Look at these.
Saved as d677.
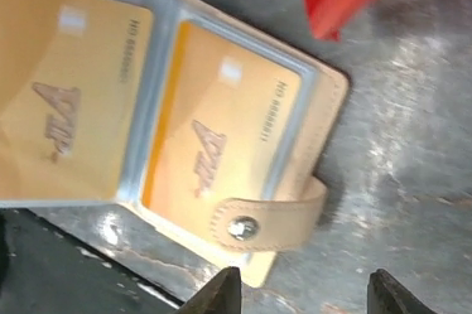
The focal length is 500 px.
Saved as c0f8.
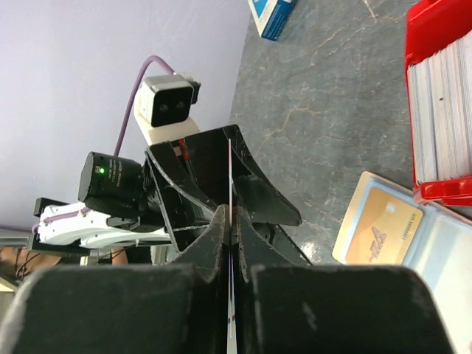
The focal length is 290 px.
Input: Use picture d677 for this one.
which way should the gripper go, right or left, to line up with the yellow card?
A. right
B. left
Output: B. left
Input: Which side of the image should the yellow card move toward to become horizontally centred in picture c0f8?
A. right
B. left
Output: B. left
